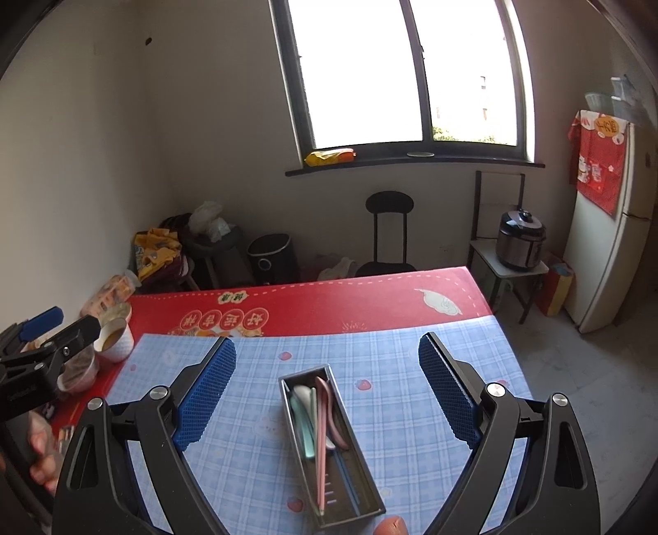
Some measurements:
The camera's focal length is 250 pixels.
Operator: Distance of the surface at (337, 261) from the lens? No need to be exact. Don't use digits.
Robot: Fifty-eight inches.
Operator: Now determine: the long steel tray at (355, 443) or the surface at (236, 91), which is farther from the camera?
Robot: The surface at (236, 91).
Operator: how far away is the surface at (388, 459) from the camera in this shot
No need to be exact. Don't use digits.
Robot: Twelve inches.
Operator: Tell me how far it is between the long steel tray at (355, 443) and the surface at (236, 91). No need to be exact. Don't use digits.
Robot: Fifty-eight inches.
